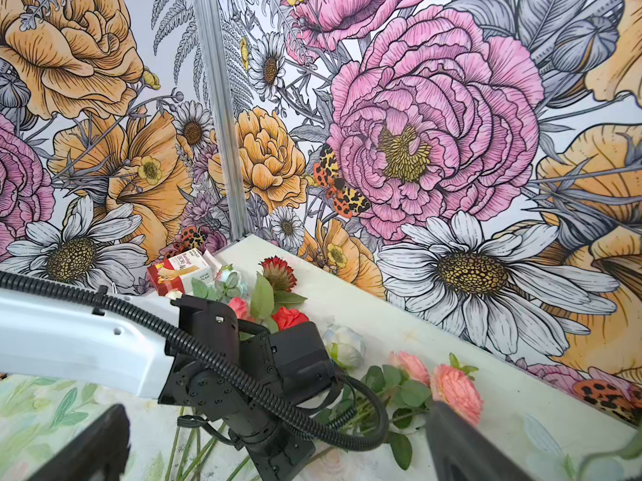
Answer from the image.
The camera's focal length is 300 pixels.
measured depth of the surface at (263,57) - 634 mm.
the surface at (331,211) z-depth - 700 mm.
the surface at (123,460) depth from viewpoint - 81 mm.
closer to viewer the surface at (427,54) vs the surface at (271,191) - The surface at (427,54).
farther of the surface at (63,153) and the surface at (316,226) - The surface at (316,226).
